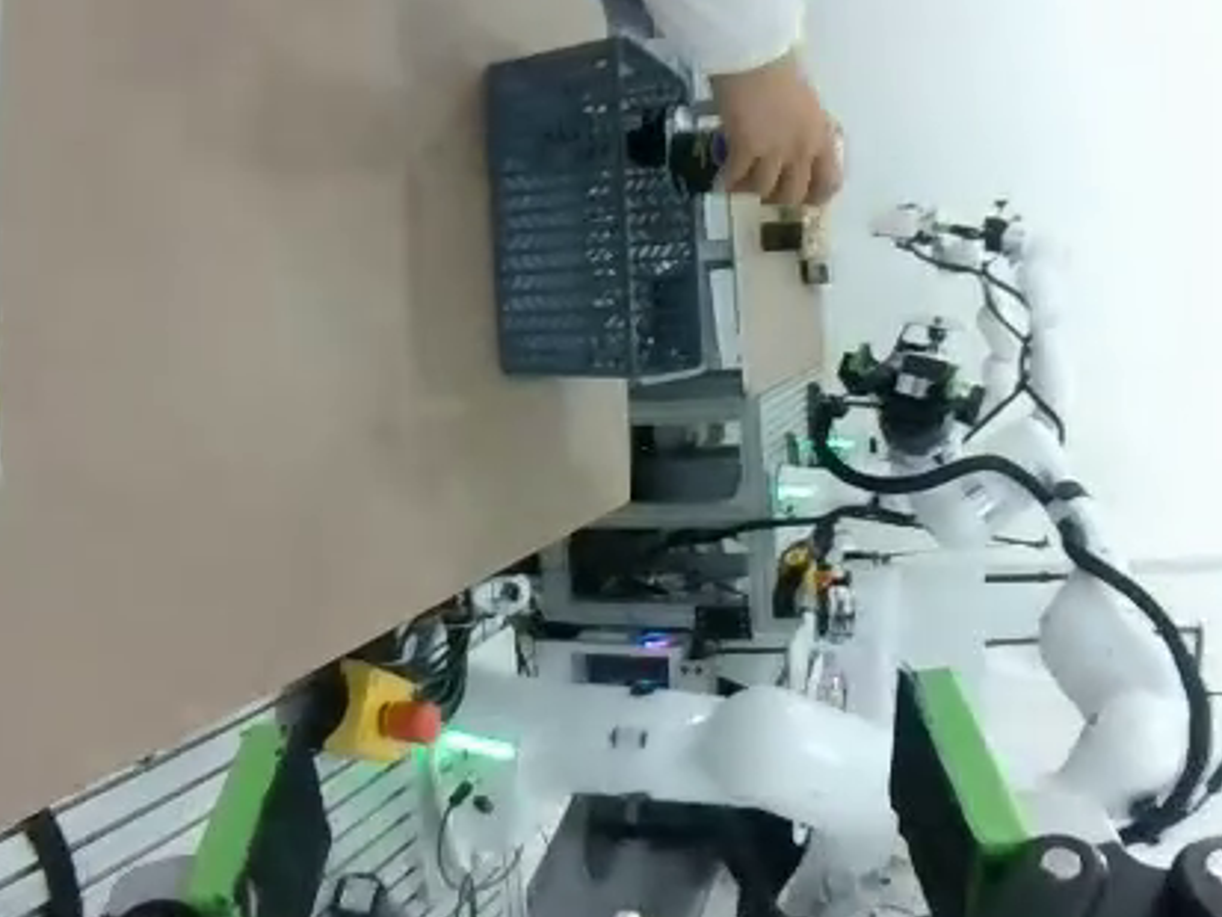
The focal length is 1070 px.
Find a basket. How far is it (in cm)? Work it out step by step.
Position in the image: (596, 229)
Edge pixels: (586, 47), (604, 377)
Size in the image = sqrt((604 - 586)^2 + (377 - 47)^2) = 330 px
Physical size ≈ 28.3 cm
Distance = focal length * physical size / size in the image = 1070 * 28.3 / 330 = 91.8 cm
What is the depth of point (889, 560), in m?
2.97
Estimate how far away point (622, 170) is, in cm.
86.2
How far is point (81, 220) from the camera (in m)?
0.49
